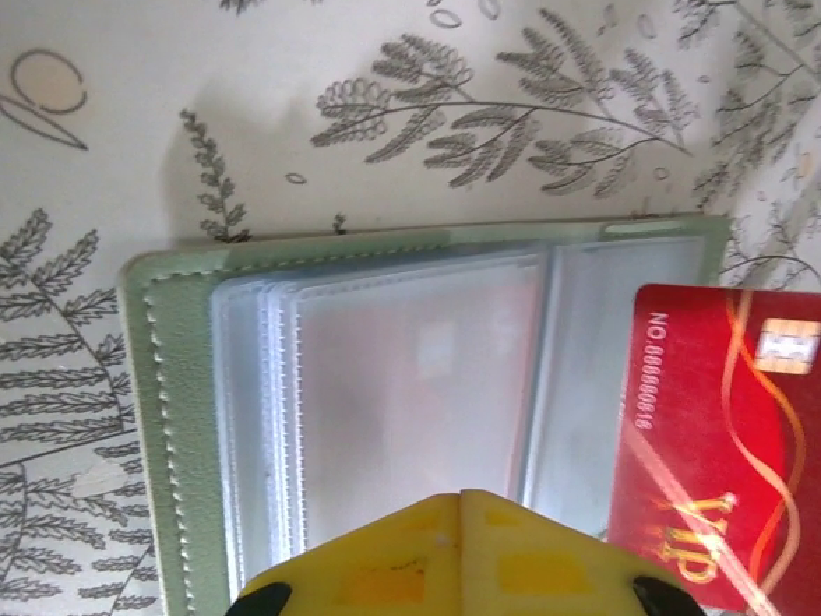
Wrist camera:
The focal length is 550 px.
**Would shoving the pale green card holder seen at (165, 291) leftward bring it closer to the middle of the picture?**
no

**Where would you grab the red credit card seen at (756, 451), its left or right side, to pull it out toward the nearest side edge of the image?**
right

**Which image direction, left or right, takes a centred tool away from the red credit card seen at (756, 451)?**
left

